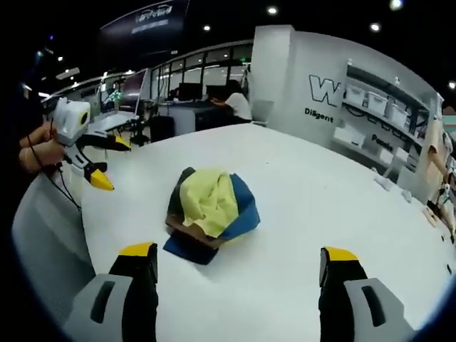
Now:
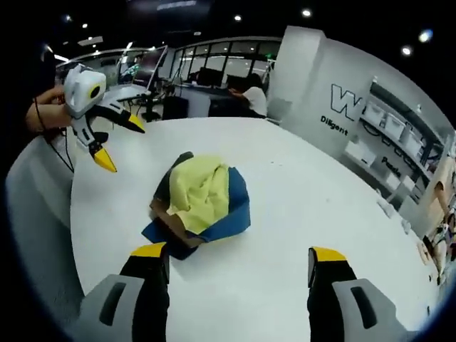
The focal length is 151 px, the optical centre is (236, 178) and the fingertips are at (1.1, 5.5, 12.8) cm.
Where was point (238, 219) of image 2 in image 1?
[248, 218]
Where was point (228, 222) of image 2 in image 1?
[240, 222]
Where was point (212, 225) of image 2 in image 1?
[227, 227]
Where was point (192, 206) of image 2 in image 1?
[206, 214]
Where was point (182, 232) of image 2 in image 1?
[204, 237]
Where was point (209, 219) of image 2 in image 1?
[223, 223]
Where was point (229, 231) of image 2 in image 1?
[242, 230]
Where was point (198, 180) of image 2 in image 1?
[205, 191]
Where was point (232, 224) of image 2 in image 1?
[244, 224]
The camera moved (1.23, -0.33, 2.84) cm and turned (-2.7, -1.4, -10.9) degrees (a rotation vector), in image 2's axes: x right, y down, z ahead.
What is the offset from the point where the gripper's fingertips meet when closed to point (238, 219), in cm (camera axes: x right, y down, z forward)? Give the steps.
Match in image 1: (248, 218)
Lens distortion: small
Without the rotation = (248, 218) rotated by (2.7, 1.4, 10.9) degrees = (244, 212)
Parallax in y = 212 − 219 = -7 px, too small to triangulate
Depth by eye ≈ 20.8 cm
Right of the camera = (x − centre x) × depth / focal length = (238 − 236) × 20.8 / 151 = 0.3 cm
Down from the camera = (y − centre y) × depth / focal length = (219 − 178) × 20.8 / 151 = 5.6 cm
Offset = (right, down, depth) − fingertips = (0.3, 5.6, 20.8) − (1.1, 5.5, 12.8) = (-0.8, 0.1, 8.0) cm
Between the fingers? no
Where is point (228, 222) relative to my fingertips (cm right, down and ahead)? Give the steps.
Match in image 1: (240, 222)
Lens distortion: small
Without the rotation = (240, 222) rotated by (2.7, 1.4, 10.9) degrees = (236, 215)
Parallax in x = 236 − 228 = 8 px, too small to triangulate
Depth by eye ≈ 19.4 cm
Right of the camera ≈ -1.1 cm
Down from the camera ≈ 5.9 cm
Offset = (right, down, depth) − fingertips = (-1.1, 5.9, 19.4) − (1.1, 5.5, 12.8) = (-2.2, 0.4, 6.6) cm
Between the fingers? no
